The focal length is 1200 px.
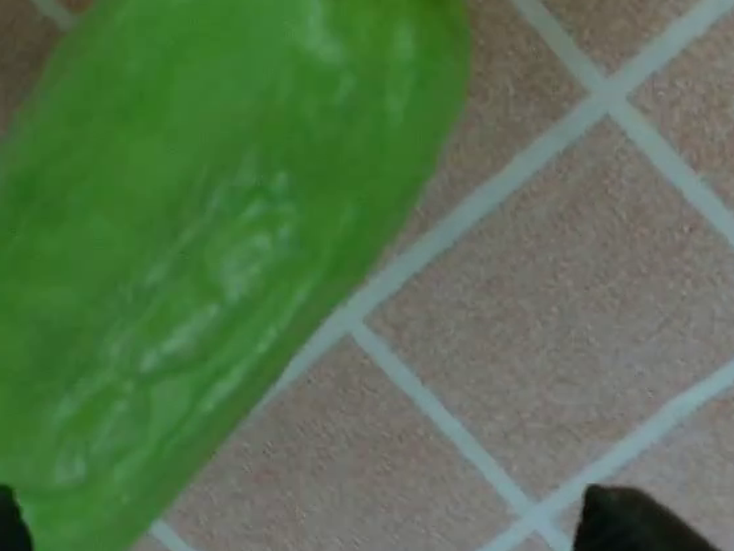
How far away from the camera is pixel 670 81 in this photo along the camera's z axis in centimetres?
16.4

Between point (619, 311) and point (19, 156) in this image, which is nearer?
point (19, 156)

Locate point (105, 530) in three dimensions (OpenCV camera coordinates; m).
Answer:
(-0.033, 0.033, 0.151)

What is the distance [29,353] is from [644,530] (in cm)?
7.6

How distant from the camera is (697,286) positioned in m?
0.17

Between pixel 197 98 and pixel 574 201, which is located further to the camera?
pixel 574 201

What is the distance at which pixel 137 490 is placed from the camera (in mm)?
149

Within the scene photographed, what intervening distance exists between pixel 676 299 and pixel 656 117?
0.03 meters

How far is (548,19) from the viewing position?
164 millimetres

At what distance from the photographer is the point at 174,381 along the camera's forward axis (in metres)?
0.14

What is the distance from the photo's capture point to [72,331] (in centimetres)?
14.1

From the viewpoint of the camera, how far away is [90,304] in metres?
0.14

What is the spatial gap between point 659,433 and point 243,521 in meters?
0.07

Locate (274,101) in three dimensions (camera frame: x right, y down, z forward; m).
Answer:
(-0.010, -0.019, 0.131)

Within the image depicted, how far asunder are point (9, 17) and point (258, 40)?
0.202ft

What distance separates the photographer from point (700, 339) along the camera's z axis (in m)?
0.17

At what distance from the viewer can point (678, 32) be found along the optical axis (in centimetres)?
16.3

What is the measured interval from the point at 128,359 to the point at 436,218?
5.3 cm

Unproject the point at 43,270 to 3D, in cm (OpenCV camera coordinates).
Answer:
(-3.9, -0.1, 14.1)

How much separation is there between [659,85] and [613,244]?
2.2 cm

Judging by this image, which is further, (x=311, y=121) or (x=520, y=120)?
(x=520, y=120)
